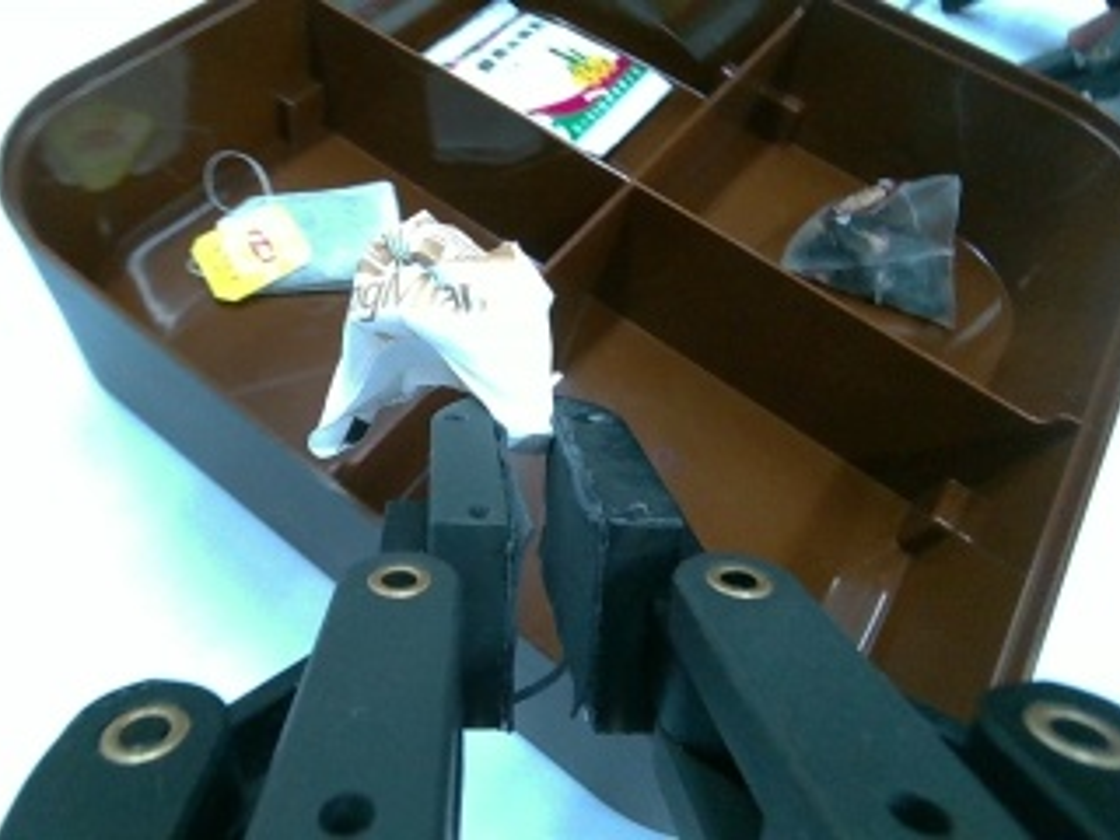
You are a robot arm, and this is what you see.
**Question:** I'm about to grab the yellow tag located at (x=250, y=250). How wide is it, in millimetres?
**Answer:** 33 millimetres.

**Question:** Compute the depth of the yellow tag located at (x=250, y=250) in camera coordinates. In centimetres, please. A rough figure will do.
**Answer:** 24 centimetres.

